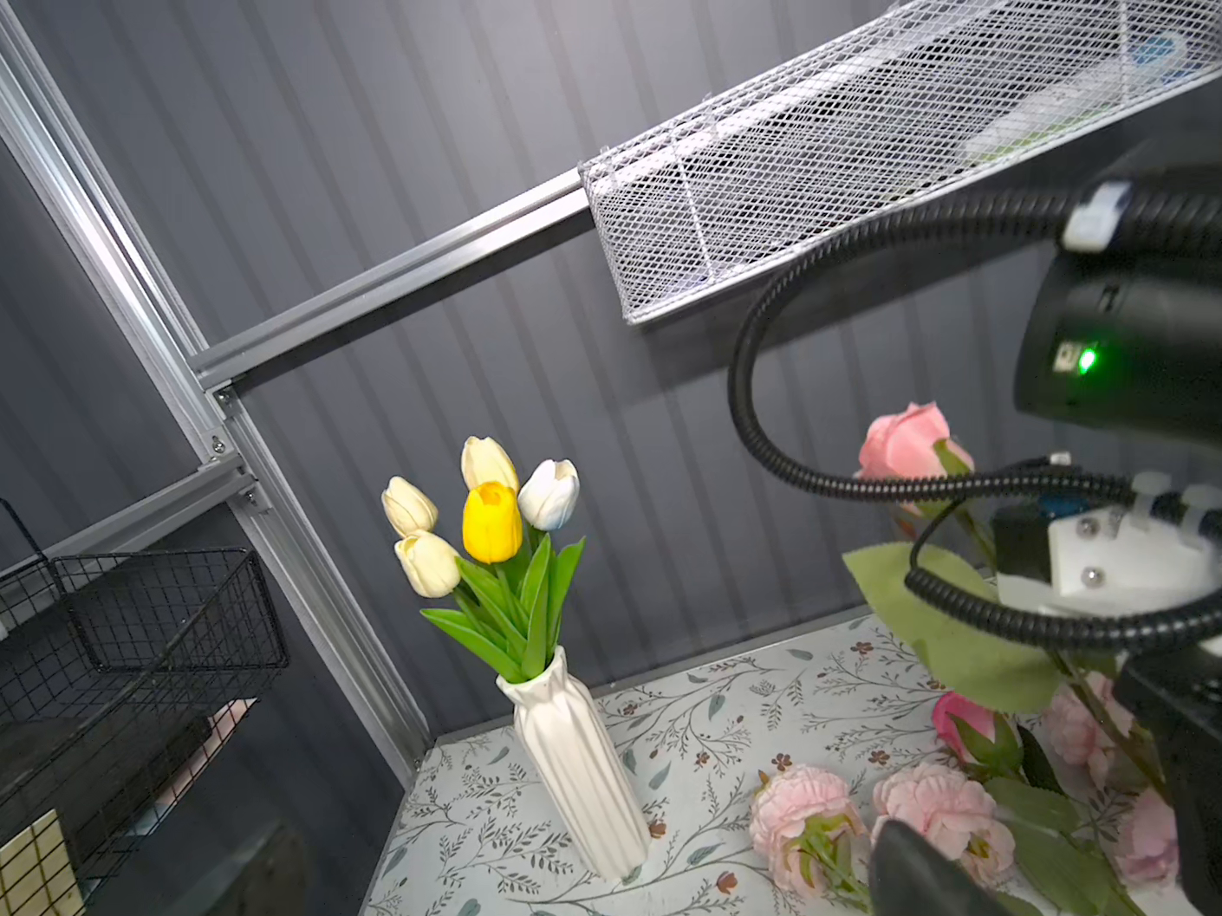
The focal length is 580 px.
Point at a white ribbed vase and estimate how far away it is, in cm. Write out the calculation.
Position in the image: (560, 724)
Edges: (545, 786), (613, 749)
Apparent size = √((613 − 545)² + (786 − 749)²) = 77 px
True size ≈ 5.5 cm
Depth = focal length × true size ÷ apparent size = 580 × 5.5 ÷ 77 = 41.4 cm
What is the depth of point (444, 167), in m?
0.51
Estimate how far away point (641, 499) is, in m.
0.61
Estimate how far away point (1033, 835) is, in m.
0.35
